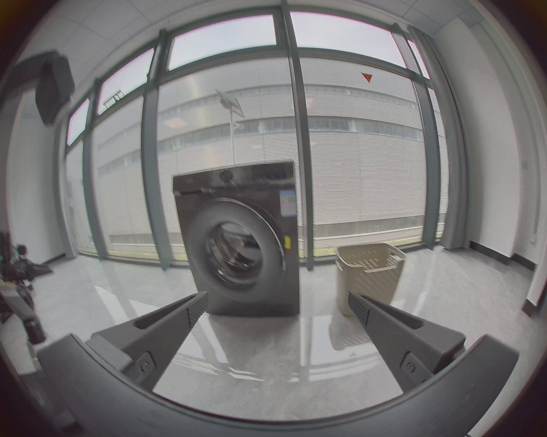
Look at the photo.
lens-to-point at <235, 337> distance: 0.646 m.
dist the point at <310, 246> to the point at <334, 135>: 0.962 m.
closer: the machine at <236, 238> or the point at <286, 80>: The machine at <236, 238>.
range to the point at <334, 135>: 1.111 m.
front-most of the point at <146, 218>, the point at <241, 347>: The point at <241, 347>.
